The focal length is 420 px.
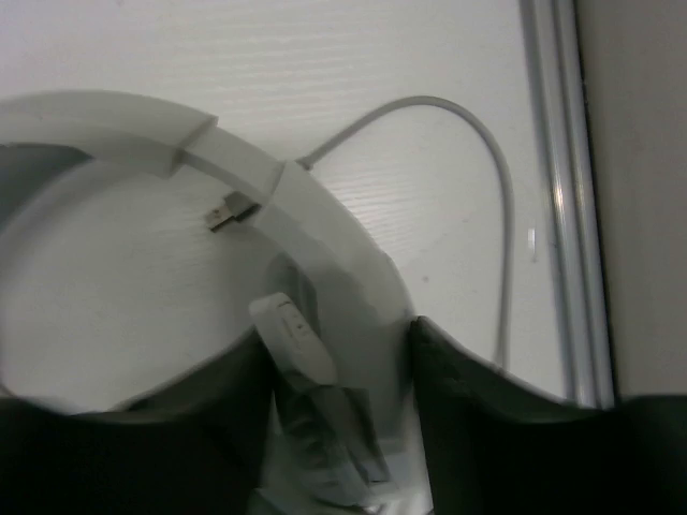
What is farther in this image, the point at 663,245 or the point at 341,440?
the point at 663,245

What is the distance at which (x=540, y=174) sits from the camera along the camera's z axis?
23.4 cm

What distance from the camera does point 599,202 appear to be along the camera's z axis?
27.3 centimetres

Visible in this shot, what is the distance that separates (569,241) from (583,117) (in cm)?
7.4

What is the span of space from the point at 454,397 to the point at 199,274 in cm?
15.4

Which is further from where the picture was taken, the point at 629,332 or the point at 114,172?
the point at 629,332

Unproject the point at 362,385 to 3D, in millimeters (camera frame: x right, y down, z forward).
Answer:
(4, 38, 129)

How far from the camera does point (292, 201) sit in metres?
0.118

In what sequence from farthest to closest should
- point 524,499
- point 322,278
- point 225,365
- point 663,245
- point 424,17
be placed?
point 663,245 → point 424,17 → point 322,278 → point 225,365 → point 524,499

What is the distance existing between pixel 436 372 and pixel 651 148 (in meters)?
0.228

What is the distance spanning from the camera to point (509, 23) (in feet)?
0.724

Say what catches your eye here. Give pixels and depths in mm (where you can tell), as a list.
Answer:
- metal rail (558, 194): 238 mm
- cable (479, 124)
- white headband (312, 208): 121 mm

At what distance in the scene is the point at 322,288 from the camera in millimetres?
122

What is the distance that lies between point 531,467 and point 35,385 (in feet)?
0.725

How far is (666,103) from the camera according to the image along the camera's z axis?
0.226 metres

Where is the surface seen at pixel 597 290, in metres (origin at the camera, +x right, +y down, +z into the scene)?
(0.155, 0.019, 0.261)

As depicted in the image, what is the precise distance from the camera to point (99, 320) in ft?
0.640

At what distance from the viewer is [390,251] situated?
8.65 inches
